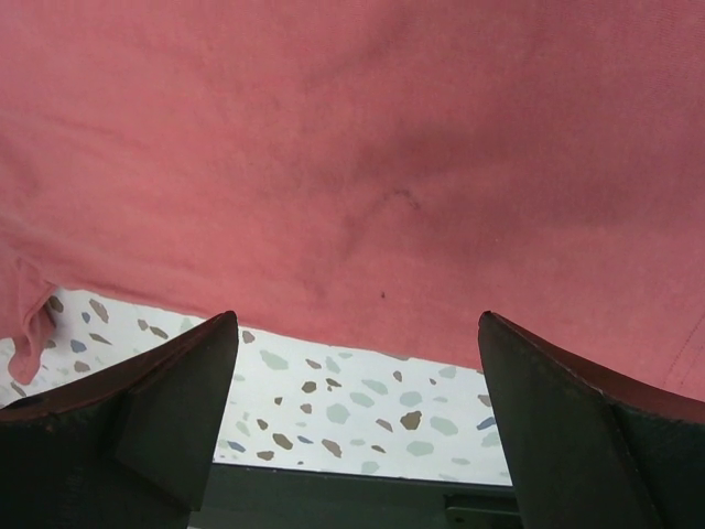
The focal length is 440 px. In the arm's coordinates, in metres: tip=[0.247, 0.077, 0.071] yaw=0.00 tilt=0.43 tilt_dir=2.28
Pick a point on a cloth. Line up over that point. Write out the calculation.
Cloth: at (370, 173)
Going straight down, the gripper lands at: (397, 240)
Offset right in the image ≈ -0.013 m
Offset up in the image ≈ 0.031 m
Image right, in the arm's axes = (cos(yaw), sin(yaw)) = (cos(0.00), sin(0.00)) = (1.000, 0.000)
Image up, in the arm's axes = (-sin(yaw), cos(yaw)) = (0.000, 1.000)
Move = offset right × image right + offset up × image up = -0.013 × (1.000, 0.000) + 0.031 × (0.000, 1.000) = (-0.013, 0.031) m
New position = tip + move = (0.247, 0.077) + (-0.013, 0.031) = (0.234, 0.108) m
Distance to move = √((-0.013)² + 0.031²) = 0.034 m
Lined up to begin with (within 0.02 m)? 0.034 ≥ 0.02, so no
